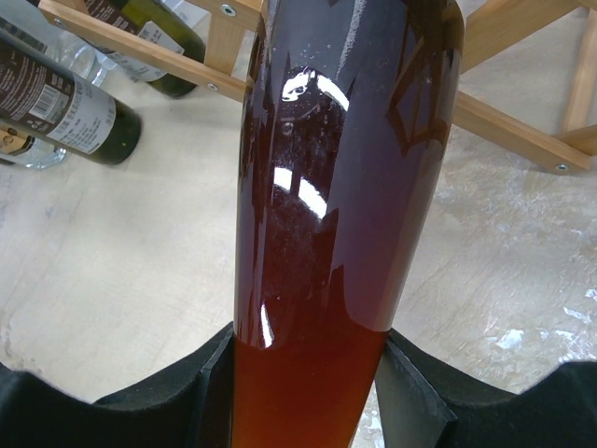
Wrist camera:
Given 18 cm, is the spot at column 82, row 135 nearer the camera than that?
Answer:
No
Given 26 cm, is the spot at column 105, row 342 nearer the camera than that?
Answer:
No
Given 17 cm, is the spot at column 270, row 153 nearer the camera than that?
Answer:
Yes
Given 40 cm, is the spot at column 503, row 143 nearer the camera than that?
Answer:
Yes
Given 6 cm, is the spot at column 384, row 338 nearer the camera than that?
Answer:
No
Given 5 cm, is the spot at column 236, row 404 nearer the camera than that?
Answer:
No
